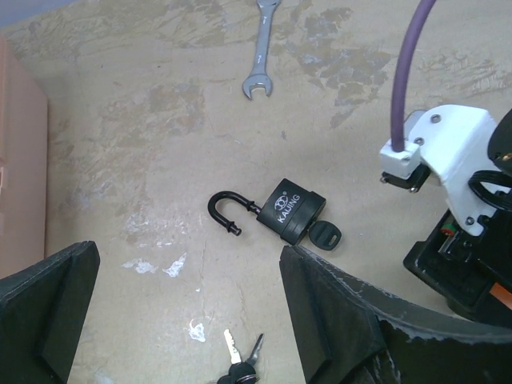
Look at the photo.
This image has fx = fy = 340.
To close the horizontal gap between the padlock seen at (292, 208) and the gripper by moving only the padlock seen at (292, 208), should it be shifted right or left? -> left
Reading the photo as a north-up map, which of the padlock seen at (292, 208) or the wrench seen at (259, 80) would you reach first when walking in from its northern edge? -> the wrench
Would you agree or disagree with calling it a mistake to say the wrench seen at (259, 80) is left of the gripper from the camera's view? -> agree
